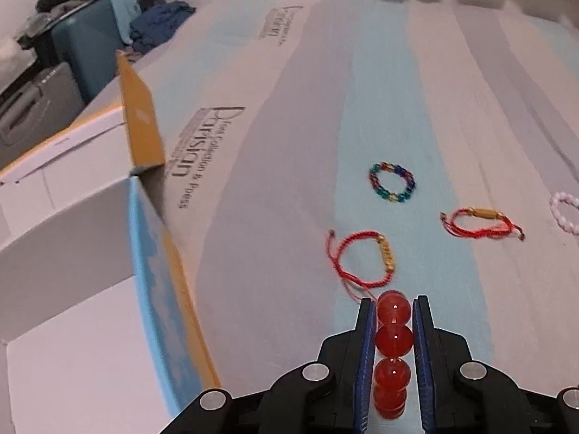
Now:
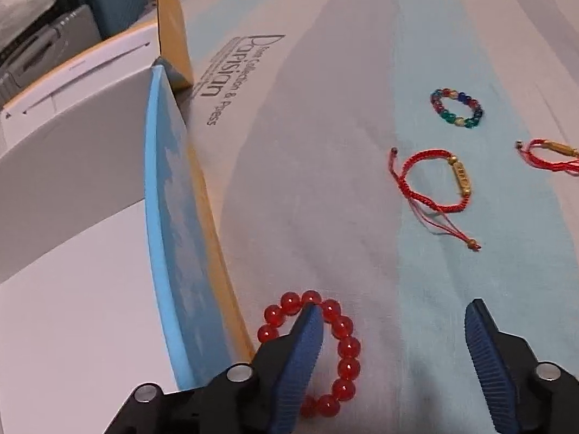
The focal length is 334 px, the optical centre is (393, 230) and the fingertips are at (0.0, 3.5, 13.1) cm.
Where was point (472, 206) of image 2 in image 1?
[395, 280]
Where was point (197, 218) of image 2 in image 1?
[176, 302]
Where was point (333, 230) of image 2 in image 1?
[282, 306]
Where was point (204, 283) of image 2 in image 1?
[185, 359]
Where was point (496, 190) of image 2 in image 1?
[418, 263]
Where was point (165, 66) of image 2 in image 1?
[138, 170]
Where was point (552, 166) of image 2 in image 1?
[473, 234]
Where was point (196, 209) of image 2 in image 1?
[175, 294]
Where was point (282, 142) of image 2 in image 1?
[241, 226]
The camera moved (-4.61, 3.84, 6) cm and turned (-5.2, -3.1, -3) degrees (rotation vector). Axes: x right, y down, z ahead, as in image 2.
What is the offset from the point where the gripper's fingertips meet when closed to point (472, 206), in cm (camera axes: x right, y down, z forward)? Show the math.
In image 1: (395, 280)
Lens distortion: small
Without the rotation = (395, 280) rotated by (5.2, 3.1, 3) degrees = (411, 250)
Parallax in x = 411 - 472 = -61 px
Pixels from centre = 411 - 393 = 18 px
Depth = (focal length × move right - pixels from centre × move ahead) / parallax = (334 × (-4.61) - 18 × 6) / (-61) = (-1539.74 - 108) / (-61) = -1647.74 / (-61) = 27.0 cm
Right of the camera = (x - centre x) × depth / focal length = (472 - 393) × 27.0 / 334 = 6.4 cm
Down from the camera = (y - centre y) × depth / focal length = (206 - 230) × 27.0 / 334 = -1.9 cm
Offset = (right, down, depth) - fingertips = (6.4, -1.9, 27.0) - (0.0, 3.5, 13.1) = (6.4, -5.4, 13.9) cm
If I closed now, would that point be between the fingertips? no
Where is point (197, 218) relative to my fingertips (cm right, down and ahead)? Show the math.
In image 1: (176, 302)
Lens distortion: too large to triangulate
Estimated depth ≈ 18.2 cm
Right of the camera ≈ -12.2 cm
Down from the camera ≈ -0.8 cm
Offset = (right, down, depth) - fingertips = (-12.2, -0.8, 18.2) - (0.0, 3.5, 13.1) = (-12.2, -4.3, 5.1) cm
If I closed now, would that point be between the fingertips? no
